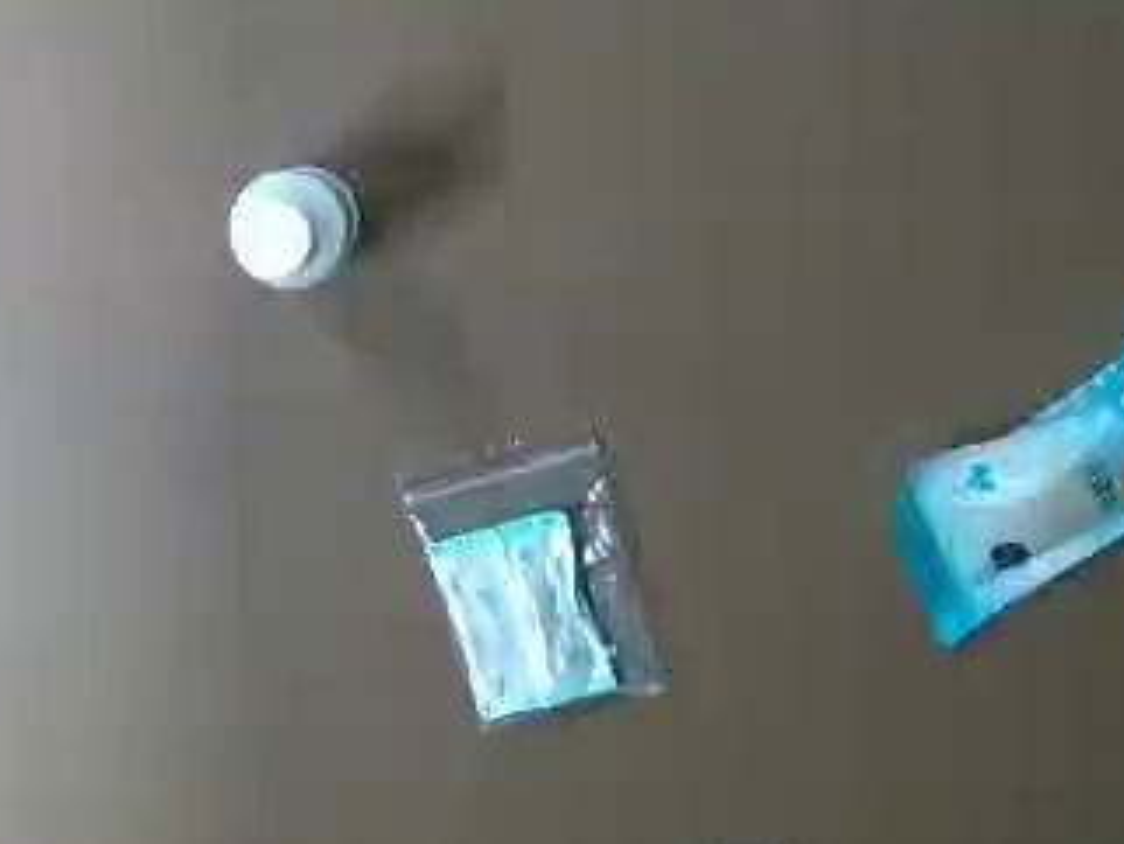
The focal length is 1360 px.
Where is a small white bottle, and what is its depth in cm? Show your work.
Location: (295, 222)
Edge pixels: (229, 227), (358, 227)
Size in pixels = 358 - 229 = 129 px
True size ≈ 5.2 cm
Distance from the camera = focal length · true size / size in pixels = 1360 · 5.2 / 129 = 54.8 cm
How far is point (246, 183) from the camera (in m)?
0.585
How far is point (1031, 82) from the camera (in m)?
0.555
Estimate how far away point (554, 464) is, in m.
0.601
